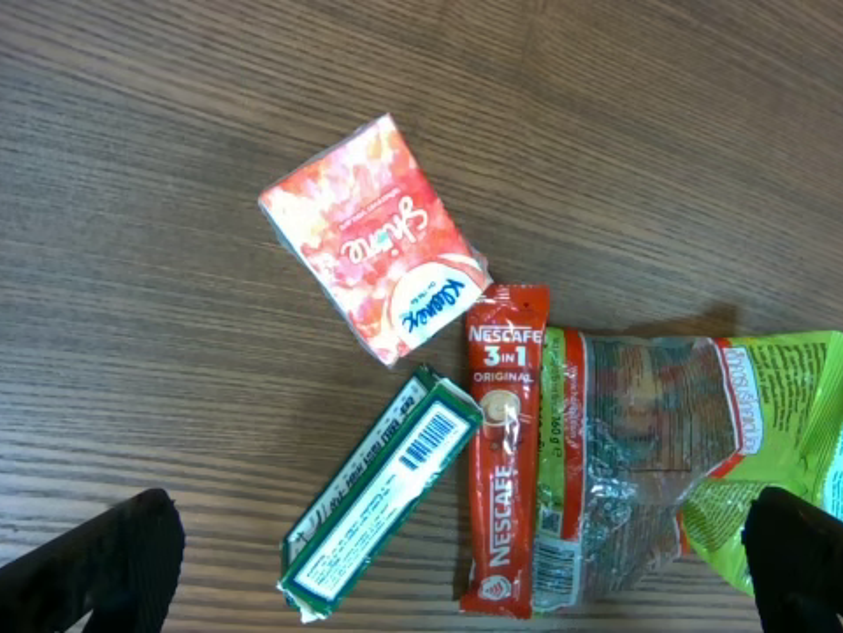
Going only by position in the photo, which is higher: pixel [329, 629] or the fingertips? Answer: The fingertips
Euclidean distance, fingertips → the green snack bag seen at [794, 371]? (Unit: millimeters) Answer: Around 223 mm
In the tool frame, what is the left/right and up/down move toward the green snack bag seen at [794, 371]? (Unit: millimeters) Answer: Right by 150 mm / down by 64 mm
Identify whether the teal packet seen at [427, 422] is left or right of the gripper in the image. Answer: Left
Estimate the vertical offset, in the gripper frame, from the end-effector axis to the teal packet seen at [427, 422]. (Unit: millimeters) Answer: Down by 54 mm
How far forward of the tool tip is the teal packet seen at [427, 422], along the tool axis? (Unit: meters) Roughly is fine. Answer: Around 0.10 m
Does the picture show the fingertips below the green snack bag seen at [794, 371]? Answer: Yes
